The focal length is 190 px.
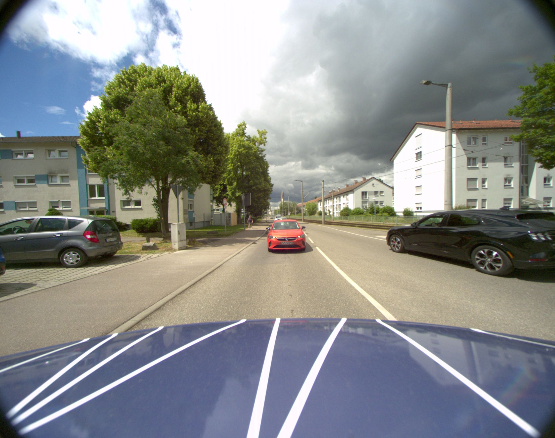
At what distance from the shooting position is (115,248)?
711 centimetres

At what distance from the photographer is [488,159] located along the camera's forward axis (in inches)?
985

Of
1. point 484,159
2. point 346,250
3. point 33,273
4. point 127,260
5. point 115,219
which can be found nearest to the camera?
point 33,273

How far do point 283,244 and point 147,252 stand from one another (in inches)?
231

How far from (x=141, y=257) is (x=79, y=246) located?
2243mm

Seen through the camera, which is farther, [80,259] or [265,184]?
[265,184]

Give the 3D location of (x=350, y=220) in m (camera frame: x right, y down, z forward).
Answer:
(13.88, -0.10, 37.61)

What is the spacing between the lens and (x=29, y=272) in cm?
585

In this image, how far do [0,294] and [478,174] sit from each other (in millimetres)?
38752

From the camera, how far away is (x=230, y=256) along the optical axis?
27.8 ft

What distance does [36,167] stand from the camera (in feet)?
65.8

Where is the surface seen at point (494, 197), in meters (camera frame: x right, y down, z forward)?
(27.86, -3.04, 25.20)

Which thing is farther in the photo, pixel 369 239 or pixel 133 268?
pixel 369 239

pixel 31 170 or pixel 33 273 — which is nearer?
pixel 33 273

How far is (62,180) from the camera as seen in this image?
20.4 m

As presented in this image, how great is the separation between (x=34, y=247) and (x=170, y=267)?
363 centimetres

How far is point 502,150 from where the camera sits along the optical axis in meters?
25.0

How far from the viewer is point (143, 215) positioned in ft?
67.6

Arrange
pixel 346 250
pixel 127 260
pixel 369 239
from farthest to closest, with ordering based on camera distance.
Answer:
pixel 369 239, pixel 346 250, pixel 127 260

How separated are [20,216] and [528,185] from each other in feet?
198

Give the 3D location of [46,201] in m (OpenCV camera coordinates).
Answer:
(-24.06, -2.03, 20.24)

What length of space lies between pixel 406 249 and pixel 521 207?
3511 cm

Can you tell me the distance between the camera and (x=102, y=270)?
20.5ft
